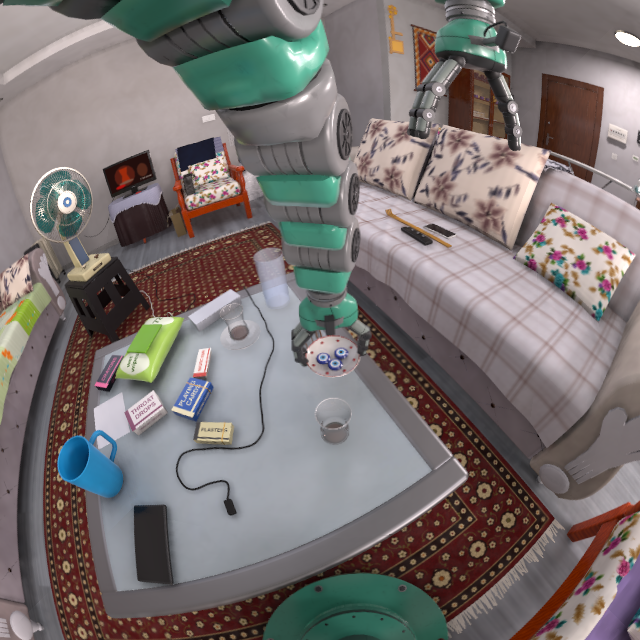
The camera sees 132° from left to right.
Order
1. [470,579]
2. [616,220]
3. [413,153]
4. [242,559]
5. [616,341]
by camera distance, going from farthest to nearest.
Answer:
[413,153] → [616,220] → [616,341] → [470,579] → [242,559]

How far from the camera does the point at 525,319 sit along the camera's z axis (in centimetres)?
69.4

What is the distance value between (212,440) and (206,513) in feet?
0.45

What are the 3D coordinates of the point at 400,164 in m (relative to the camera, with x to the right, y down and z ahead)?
(0.476, -0.919, 1.421)

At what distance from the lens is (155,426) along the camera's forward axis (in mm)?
489

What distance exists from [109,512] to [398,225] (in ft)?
4.66

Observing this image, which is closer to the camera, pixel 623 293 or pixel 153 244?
pixel 623 293

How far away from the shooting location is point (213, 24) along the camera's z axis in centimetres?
7.4

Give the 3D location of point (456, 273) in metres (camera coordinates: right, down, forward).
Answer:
(0.481, -0.164, 0.891)

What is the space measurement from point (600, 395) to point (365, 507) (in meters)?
0.65

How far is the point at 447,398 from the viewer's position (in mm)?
1041

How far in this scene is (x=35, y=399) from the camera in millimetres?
1110

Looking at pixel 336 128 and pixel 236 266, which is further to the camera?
pixel 236 266

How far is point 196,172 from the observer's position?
253.1 centimetres

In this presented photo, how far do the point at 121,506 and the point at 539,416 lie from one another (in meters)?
1.06

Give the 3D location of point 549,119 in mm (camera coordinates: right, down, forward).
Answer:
(3478, -3039, 2376)

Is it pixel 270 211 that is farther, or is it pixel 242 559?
pixel 242 559

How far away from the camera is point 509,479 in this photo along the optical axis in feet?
2.41

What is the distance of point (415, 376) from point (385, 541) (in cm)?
69.1

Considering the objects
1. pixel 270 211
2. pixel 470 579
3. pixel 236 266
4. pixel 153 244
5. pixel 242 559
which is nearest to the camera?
pixel 270 211

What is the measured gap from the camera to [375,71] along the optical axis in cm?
215.1

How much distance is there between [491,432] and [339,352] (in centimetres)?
83.6

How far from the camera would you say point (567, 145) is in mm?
2349
